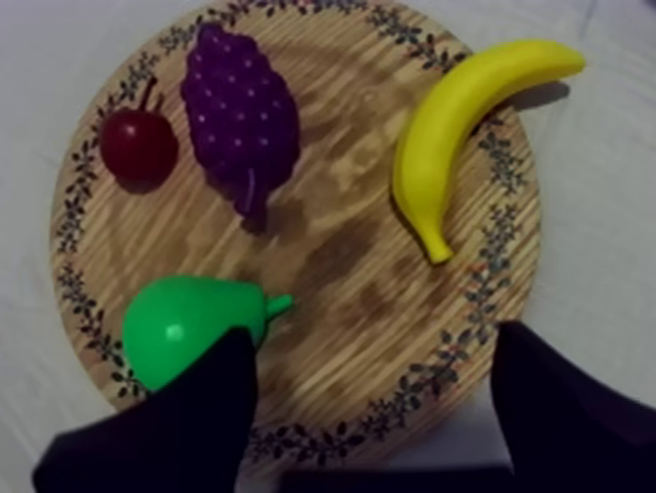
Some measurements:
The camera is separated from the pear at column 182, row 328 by 25.3cm.
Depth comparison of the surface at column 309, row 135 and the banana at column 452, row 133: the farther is the surface at column 309, row 135.
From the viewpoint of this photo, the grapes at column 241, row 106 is 28.5cm away.
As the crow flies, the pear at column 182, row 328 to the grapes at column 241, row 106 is 12.9cm.
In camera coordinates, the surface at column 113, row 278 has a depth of 32.5cm.
